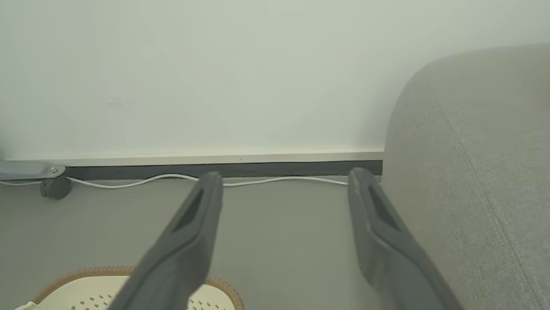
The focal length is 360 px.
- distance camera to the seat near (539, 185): 10.1 inches.
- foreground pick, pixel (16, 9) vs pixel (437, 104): Pixel (437, 104).
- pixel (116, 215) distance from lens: 31.4 inches.
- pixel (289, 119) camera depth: 29.4 inches.
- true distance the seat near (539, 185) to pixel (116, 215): 30.6 inches.
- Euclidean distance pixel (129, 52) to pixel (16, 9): 8.6 inches.
